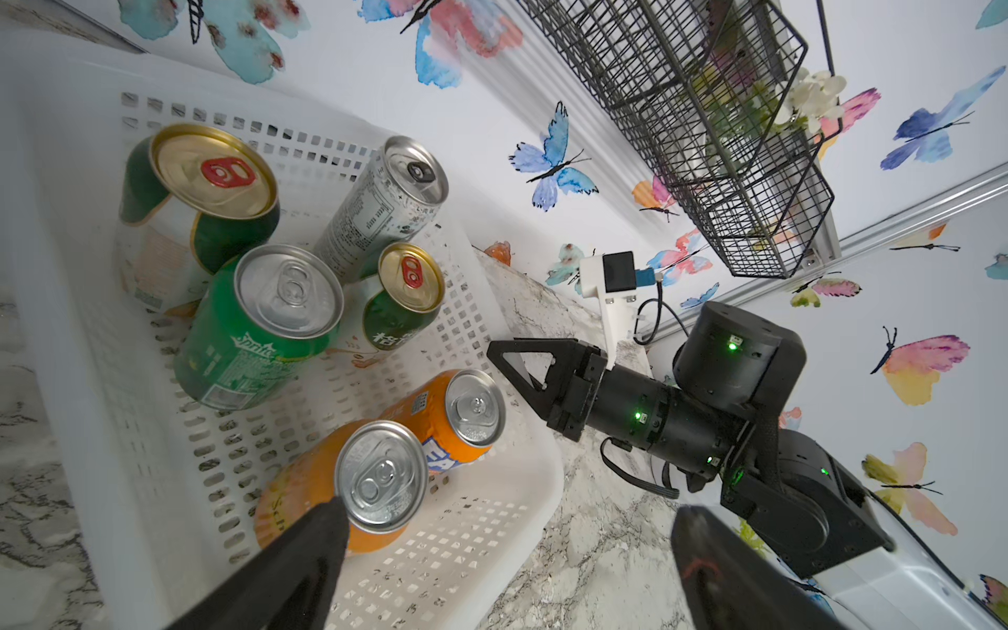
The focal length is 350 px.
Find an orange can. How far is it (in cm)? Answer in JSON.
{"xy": [453, 412], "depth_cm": 23.2}
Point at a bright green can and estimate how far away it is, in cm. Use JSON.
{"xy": [271, 307], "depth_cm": 18.3}
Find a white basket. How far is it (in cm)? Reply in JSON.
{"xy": [169, 464], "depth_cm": 21.3}
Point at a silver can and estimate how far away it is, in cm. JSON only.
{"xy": [397, 195], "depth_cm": 24.5}
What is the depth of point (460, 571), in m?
0.26
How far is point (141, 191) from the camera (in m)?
0.17
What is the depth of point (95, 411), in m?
0.14
